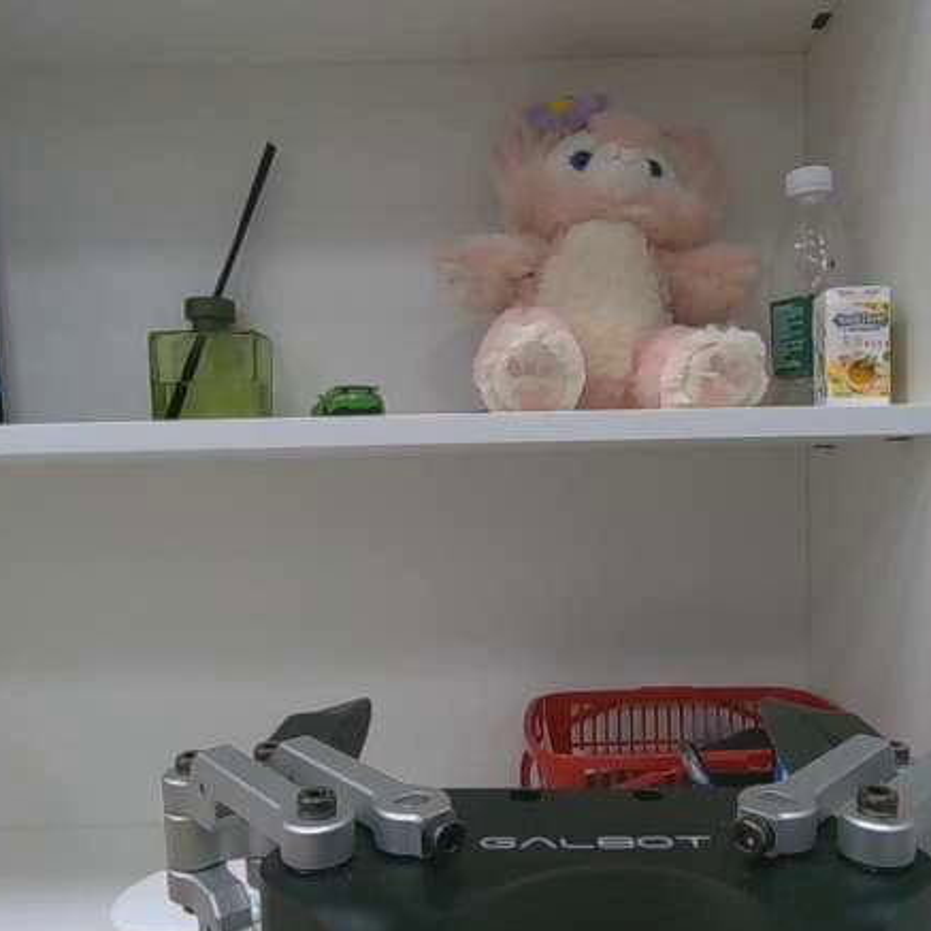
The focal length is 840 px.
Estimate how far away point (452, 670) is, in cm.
74.2
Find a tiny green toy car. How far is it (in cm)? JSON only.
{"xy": [354, 399], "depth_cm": 53.1}
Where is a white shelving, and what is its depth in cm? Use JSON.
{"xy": [378, 435], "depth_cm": 49.7}
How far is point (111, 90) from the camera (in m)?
0.708
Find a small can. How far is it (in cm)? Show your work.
Position in the image: (851, 318)
Edge pixels: (817, 345), (889, 345)
Span in the image = 889 − 817 = 72 px
Actual span ≈ 4.5 cm
Depth = focal length × actual span ÷ span in the image = 840 × 4.5 ÷ 72 = 52.5 cm
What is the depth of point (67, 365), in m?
0.724
